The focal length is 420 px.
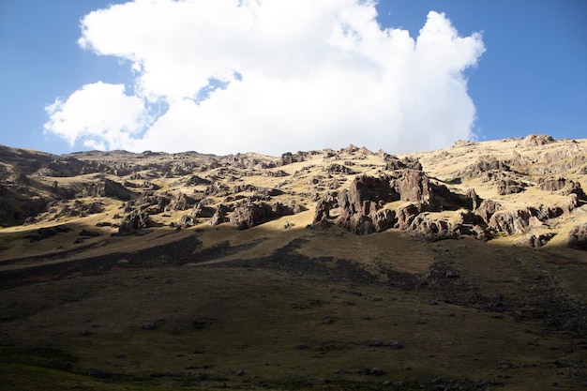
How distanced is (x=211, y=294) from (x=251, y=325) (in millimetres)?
14216

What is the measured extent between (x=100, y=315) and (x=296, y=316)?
29655mm

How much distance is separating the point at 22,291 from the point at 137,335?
117 feet

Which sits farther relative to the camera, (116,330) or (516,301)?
(516,301)

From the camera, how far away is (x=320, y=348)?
169 feet

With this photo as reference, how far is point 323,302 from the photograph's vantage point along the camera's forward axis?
2768 inches

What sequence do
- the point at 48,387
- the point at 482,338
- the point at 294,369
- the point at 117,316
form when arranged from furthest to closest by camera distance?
the point at 117,316 → the point at 482,338 → the point at 294,369 → the point at 48,387

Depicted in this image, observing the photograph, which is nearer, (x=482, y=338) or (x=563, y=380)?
(x=563, y=380)

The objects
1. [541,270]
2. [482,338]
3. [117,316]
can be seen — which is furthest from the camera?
[541,270]

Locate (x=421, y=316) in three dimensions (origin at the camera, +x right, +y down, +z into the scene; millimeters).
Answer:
(18861, 17825, 61625)

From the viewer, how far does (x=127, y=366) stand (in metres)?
44.7

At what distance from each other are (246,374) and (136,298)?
35.7 m

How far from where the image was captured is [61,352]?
48.1 meters

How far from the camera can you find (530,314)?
62.6 meters

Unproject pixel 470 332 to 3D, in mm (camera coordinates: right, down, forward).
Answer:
(22929, 17760, 54250)

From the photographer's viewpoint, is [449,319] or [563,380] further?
[449,319]

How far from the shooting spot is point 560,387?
33938 millimetres

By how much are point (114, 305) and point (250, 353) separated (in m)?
29.7

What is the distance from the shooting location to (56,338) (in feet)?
174

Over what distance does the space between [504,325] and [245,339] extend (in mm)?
35146

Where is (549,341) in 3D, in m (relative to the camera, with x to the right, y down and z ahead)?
(30.91, 17.70, 50.59)

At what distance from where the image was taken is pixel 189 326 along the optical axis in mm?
60188

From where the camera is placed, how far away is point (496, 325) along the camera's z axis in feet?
186
